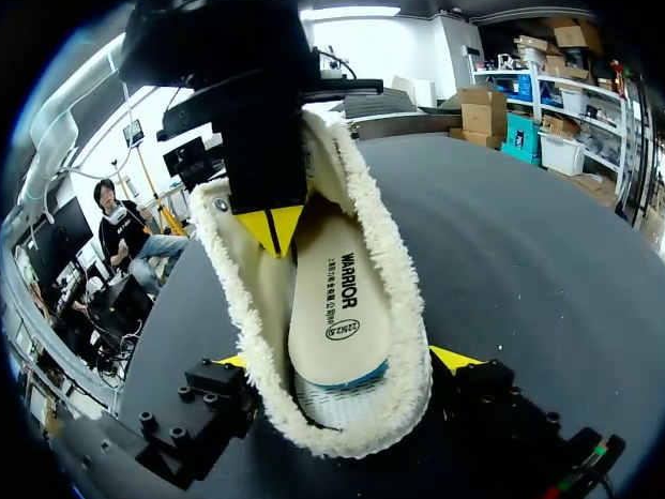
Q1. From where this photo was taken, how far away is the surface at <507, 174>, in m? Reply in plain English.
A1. About 0.284 metres from the camera.

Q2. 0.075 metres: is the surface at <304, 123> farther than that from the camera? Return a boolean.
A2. true

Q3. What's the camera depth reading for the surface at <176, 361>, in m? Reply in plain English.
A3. 0.129 metres, roughly.

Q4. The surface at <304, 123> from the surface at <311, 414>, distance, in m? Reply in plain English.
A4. Approximately 0.138 metres.

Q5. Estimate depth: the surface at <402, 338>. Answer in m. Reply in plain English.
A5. The depth is 0.068 metres.

